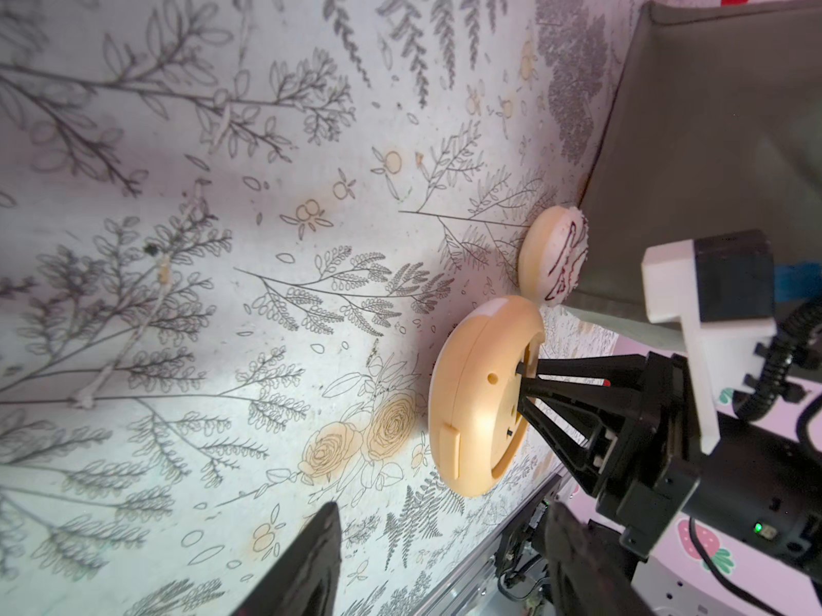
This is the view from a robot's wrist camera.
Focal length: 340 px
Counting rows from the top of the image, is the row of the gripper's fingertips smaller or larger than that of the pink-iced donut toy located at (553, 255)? larger
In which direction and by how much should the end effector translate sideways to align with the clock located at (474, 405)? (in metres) 0.012 to the right
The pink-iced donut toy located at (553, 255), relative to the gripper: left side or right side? right
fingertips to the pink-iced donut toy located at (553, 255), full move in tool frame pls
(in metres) 0.067 to the right, 0.023 up and 0.150 forward
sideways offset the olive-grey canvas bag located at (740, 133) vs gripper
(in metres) 0.202 to the right
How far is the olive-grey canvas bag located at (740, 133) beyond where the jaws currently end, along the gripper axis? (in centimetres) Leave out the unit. 20.4
